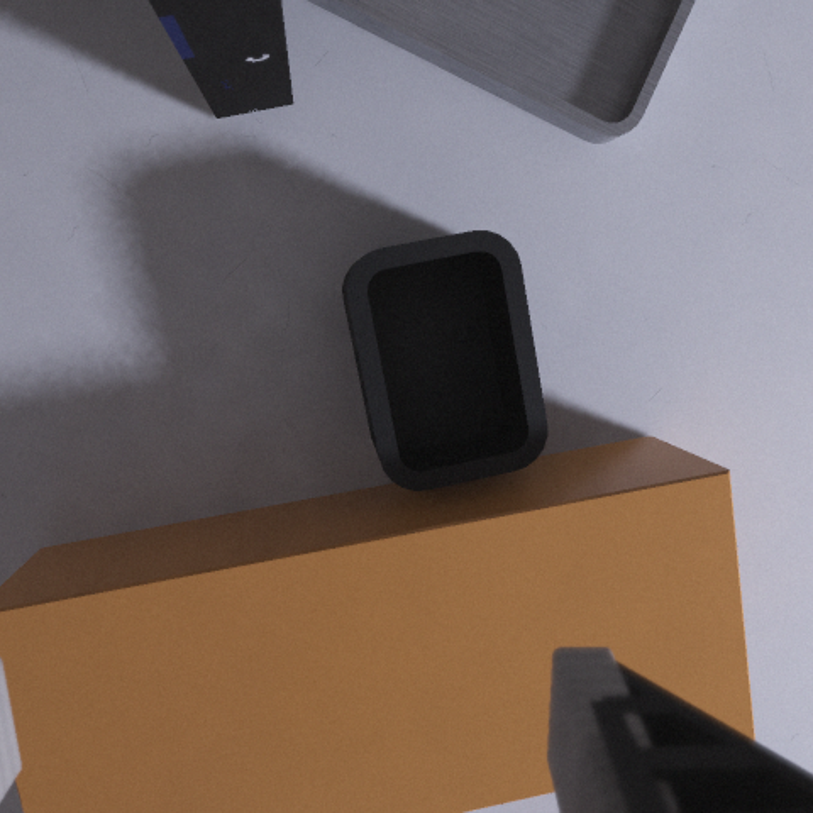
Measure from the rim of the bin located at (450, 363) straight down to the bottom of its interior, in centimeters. around 3.3 centimeters
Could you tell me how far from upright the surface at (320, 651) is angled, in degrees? around 90°
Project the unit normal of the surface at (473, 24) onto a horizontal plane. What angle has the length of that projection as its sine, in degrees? around 0°
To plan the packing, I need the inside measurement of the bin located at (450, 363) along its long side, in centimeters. around 6.2 centimeters
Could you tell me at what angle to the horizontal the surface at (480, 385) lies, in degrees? around 0°
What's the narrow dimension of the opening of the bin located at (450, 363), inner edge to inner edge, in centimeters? around 4.1 centimeters
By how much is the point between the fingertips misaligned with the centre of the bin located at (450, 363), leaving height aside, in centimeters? around 5.6 centimeters
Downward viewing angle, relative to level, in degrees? around 80°
